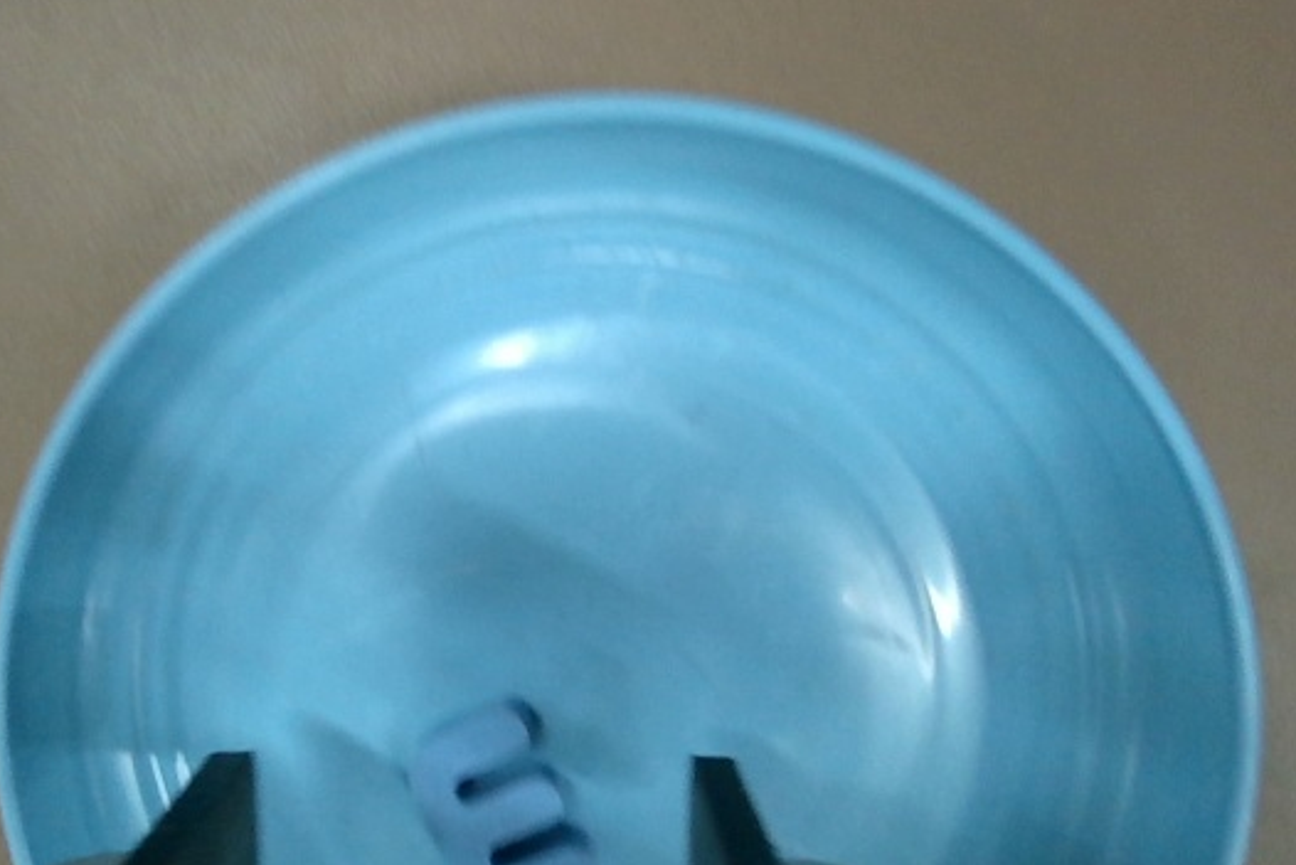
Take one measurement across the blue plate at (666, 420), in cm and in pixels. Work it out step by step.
Real size ≈ 18.8 cm
Opposite edges: (4, 584), (1238, 554)
Size in the image = √((1238 − 4)² + (584 − 554)²) = 1234 px
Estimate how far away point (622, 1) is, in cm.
16.1
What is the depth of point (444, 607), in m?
0.169
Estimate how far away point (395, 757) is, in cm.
17.3
